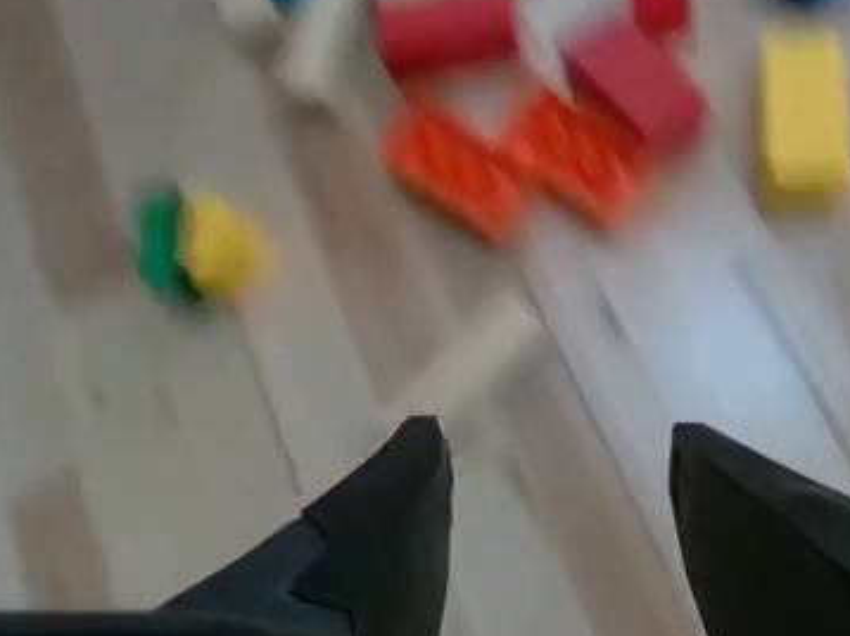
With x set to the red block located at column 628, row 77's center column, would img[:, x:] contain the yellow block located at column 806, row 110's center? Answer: yes
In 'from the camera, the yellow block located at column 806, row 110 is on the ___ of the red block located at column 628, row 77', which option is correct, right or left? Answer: right
